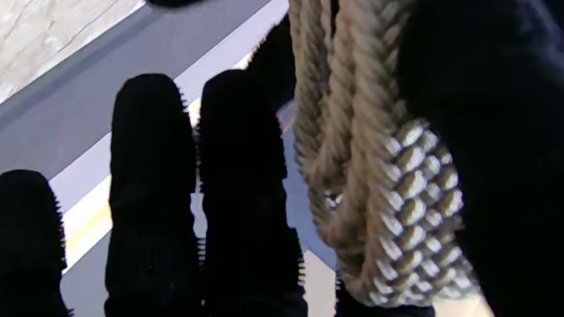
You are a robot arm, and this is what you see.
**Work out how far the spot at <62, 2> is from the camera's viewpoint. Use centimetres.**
36.0 centimetres

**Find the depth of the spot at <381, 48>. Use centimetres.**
8.7 centimetres

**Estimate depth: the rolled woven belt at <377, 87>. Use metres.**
0.088 metres

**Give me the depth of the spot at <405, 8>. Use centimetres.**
8.7 centimetres

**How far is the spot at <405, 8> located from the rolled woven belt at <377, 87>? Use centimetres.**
1.5 centimetres

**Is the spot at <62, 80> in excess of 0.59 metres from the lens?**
no

